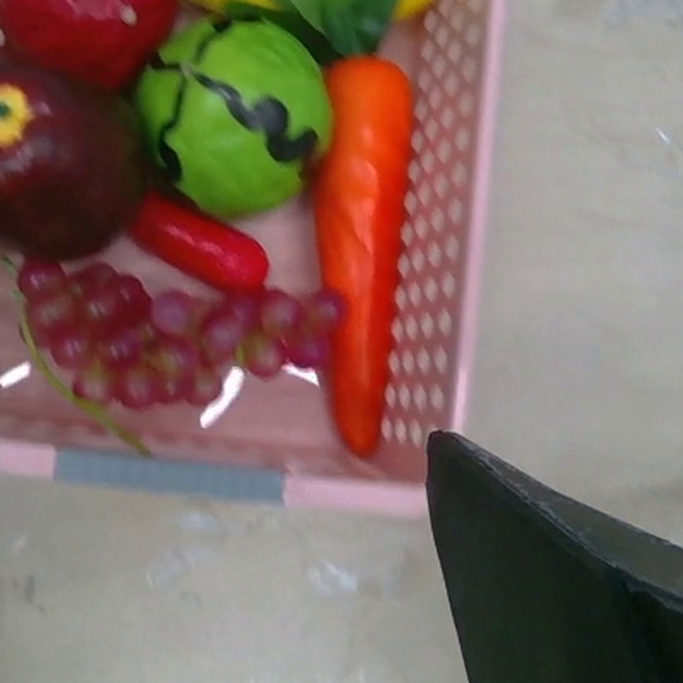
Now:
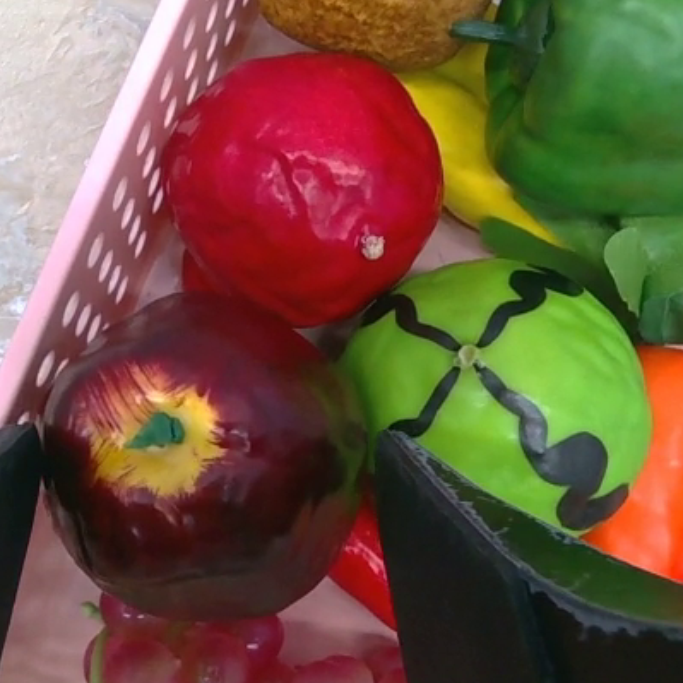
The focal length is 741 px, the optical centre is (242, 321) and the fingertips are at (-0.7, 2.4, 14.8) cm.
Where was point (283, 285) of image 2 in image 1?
[81, 54]
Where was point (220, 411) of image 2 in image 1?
[28, 95]
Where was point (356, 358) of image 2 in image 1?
[136, 97]
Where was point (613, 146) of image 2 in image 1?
out of view
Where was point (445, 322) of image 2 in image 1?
[176, 56]
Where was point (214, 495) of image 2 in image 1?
[35, 144]
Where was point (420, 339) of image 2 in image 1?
[164, 70]
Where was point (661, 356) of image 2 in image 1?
[348, 64]
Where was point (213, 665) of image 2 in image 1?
[95, 300]
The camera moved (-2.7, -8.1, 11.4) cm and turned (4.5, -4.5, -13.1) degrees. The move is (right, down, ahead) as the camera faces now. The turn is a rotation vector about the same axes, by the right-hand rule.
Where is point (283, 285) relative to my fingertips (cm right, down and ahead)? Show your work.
Same point in image 1: (81, 54)
Lens distortion: small
Without the rotation = (81, 54) rotated by (-4.5, 4.5, 13.1) degrees = (199, 98)
Parallax in y = 98 - 285 = -187 px
Pixels from centre = 98 - 321 = -223 px
Depth = (focal length × move down - pixels from centre × move ahead) / parallax = (741 × (-8.1) - (-223) × 11.4) / (-187) = (-6002.1 - (-2542.2)) / (-187) = -3459.9 / (-187) = 18.5 cm
Right of the camera = (x - centre x) × depth / focal length = (283 - 242) × 18.5 / 741 = 1.0 cm
Down from the camera = (y - centre y) × depth / focal length = (285 - 321) × 18.5 / 741 = -0.9 cm
From the fingertips = (right, down, depth) - fingertips = (1.0, -0.9, 18.5) - (-0.7, 2.4, 14.8) = (1.7, -3.3, 3.7) cm
If I closed now, would that point be between the fingertips? no
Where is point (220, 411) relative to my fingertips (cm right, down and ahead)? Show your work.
Same point in image 1: (28, 95)
Lens distortion: small
Without the rotation = (28, 95) rotated by (-4.5, 4.5, 13.1) degrees = (141, 126)
Parallax in y = 126 - 411 = -285 px
Pixels from centre = 126 - 321 = -195 px
Depth = (focal length × move down - pixels from centre × move ahead) / parallax = (741 × (-8.1) - (-195) × 11.4) / (-285) = (-6002.1 - (-2223)) / (-285) = -3779.1 / (-285) = 13.3 cm
Right of the camera = (x - centre x) × depth / focal length = (220 - 242) × 13.3 / 741 = -0.4 cm
Down from the camera = (y - centre y) × depth / focal length = (411 - 321) × 13.3 / 741 = 1.6 cm
From the fingertips = (right, down, depth) - fingertips = (-0.4, 1.6, 13.3) - (-0.7, 2.4, 14.8) = (0.3, -0.8, -1.5) cm
If I closed now, would that point be between the fingertips? maybe
